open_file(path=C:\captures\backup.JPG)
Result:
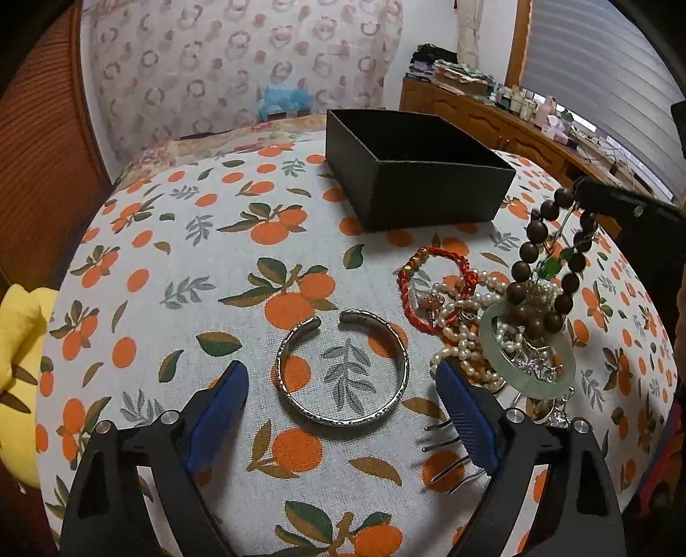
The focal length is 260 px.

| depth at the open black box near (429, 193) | 165 mm. |
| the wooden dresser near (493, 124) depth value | 1116 mm. |
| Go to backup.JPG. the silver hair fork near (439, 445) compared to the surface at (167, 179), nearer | The silver hair fork near (439, 445). |
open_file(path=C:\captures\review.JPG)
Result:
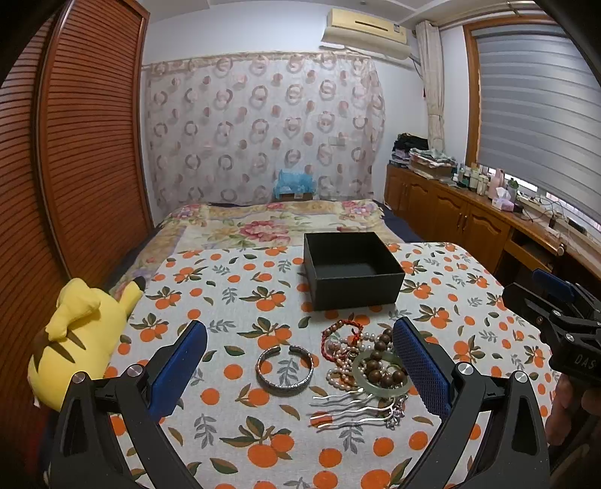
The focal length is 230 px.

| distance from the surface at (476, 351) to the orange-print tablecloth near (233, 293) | 371 mm. |
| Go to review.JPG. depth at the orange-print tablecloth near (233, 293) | 340 mm. |
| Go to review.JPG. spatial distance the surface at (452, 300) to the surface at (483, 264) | 1210 mm. |
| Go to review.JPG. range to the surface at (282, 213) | 1422 mm. |
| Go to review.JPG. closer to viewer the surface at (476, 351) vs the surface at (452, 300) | The surface at (476, 351). |
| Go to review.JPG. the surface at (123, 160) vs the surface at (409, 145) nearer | The surface at (123, 160). |
